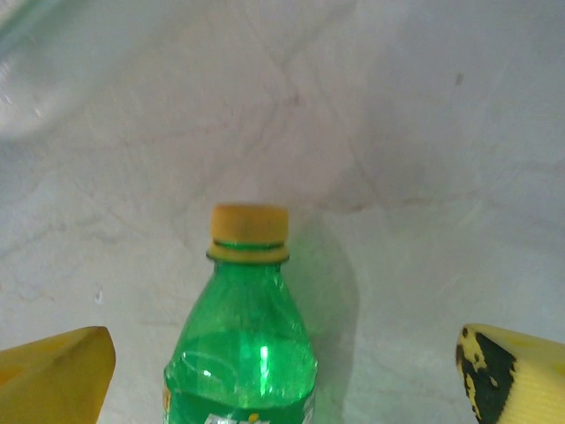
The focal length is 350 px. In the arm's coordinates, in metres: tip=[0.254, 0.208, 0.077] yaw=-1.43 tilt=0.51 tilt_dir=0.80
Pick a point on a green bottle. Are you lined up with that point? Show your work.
Green bottle: at (242, 367)
Going straight down, the gripper lands at: (331, 282)
Error right in the image ≈ -0.019 m
Error up in the image ≈ -0.016 m
Image right, in the arm's axes = (cos(yaw), sin(yaw)) = (cos(-1.43), sin(-1.43)) = (0.140, -0.990)
Image up, in the arm's axes = (-sin(yaw), cos(yaw)) = (0.990, 0.140)
Move = error right × image right + error up × image up = -0.019 × (0.140, -0.990) + (-0.016) × (0.990, 0.140) = (-0.018, 0.017) m
New position = tip + move = (0.254, 0.208) + (-0.018, 0.017) = (0.236, 0.225) m
Distance to move = √((-0.018)² + 0.017²) = 0.025 m
Lined up (within 0.02 m)? 0.025 ≥ 0.02, so no
